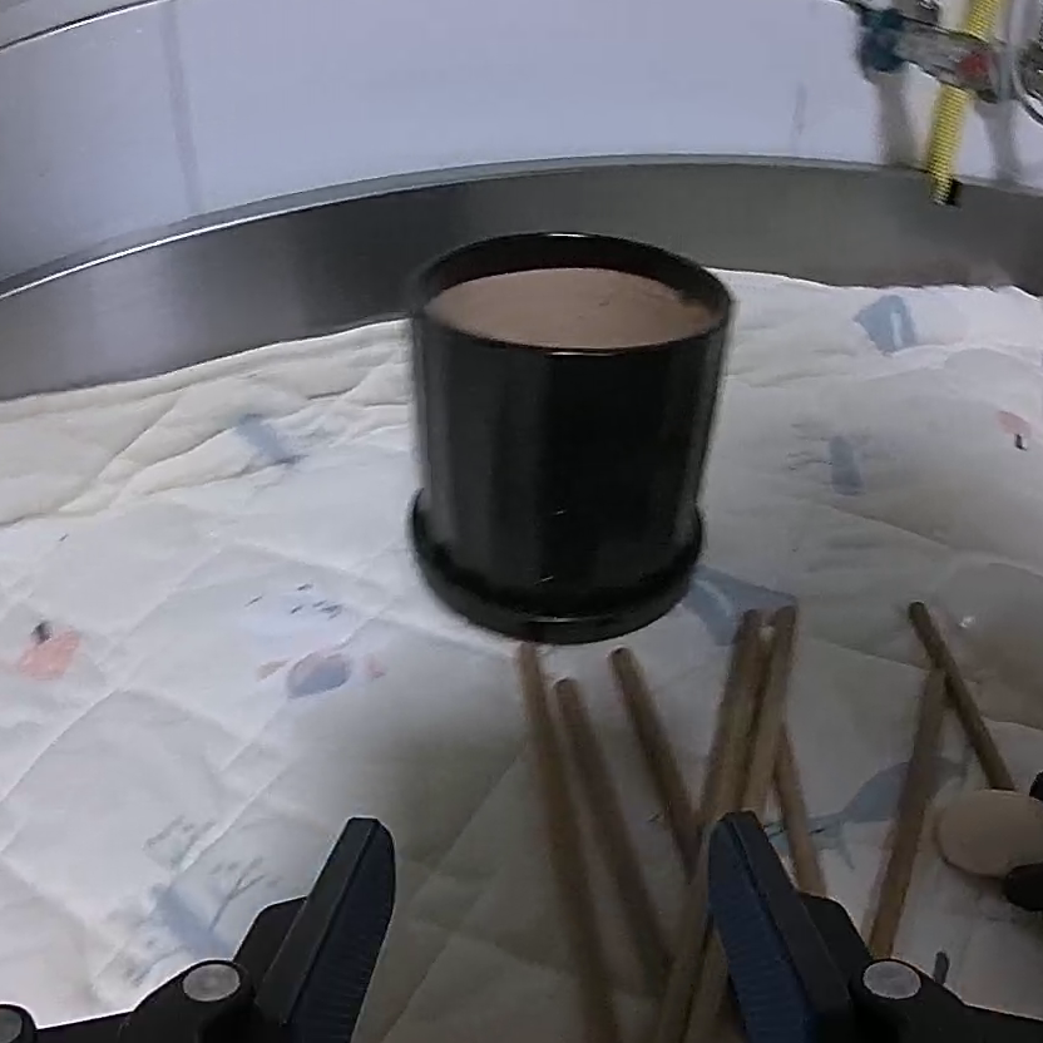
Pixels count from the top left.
5cm of clearance, enough for the black round holder located at column 564, row 429?
Answer: no
which is nearer, the quilted cloth located at column 133, row 638 or the beige spoon located at column 989, row 831
Tell me briefly.
Answer: The beige spoon, by the look of it.
Could you tell me how far apart the quilted cloth located at column 133, row 638 and the beige spoon located at column 989, row 831 really are? Tell me briefly.
Answer: Approximately 30.8cm.
